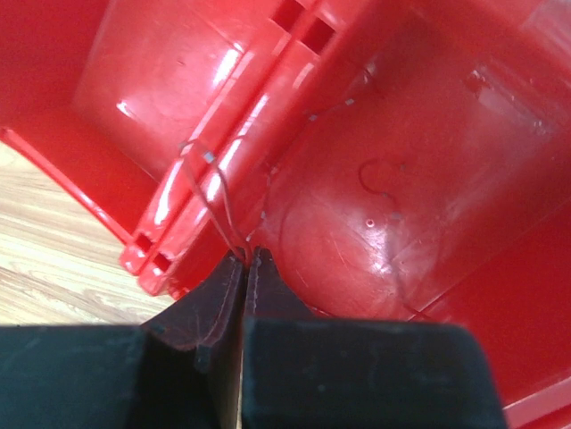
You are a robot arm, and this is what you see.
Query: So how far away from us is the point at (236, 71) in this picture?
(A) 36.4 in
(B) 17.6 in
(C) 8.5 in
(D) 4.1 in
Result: (D)
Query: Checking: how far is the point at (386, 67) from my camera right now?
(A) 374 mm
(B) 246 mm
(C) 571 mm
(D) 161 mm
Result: (D)
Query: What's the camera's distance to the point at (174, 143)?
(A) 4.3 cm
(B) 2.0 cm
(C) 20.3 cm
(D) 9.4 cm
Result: (C)
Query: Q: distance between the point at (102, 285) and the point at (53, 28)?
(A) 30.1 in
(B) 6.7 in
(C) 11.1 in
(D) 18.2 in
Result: (B)
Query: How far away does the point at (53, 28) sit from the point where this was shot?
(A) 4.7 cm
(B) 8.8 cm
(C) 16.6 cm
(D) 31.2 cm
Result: (C)
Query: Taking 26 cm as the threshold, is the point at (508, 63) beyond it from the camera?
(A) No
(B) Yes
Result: (A)
